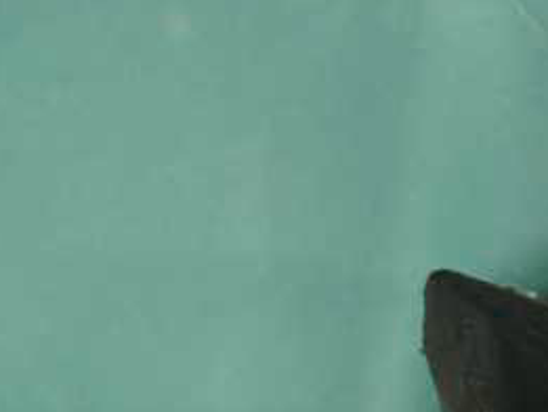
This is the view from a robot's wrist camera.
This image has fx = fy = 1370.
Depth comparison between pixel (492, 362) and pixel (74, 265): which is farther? pixel (74, 265)
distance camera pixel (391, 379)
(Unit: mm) 393
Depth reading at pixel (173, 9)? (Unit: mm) 350
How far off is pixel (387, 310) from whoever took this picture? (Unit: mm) 386
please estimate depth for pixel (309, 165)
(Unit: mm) 368
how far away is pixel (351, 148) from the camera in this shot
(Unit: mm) 368
